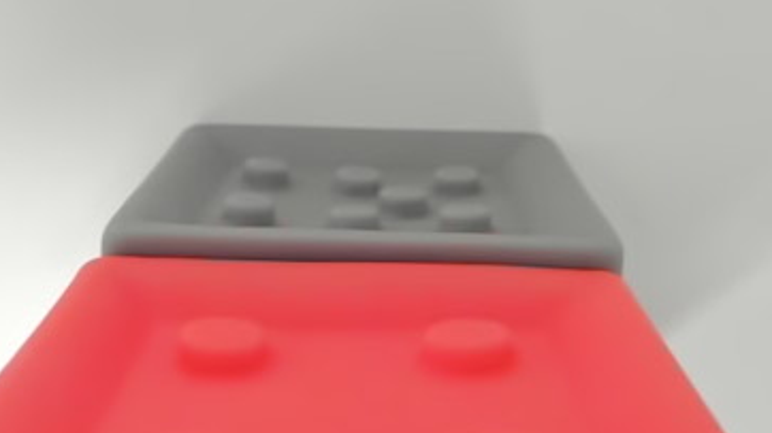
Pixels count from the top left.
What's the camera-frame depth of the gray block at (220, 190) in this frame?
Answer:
Estimated at 129 mm.
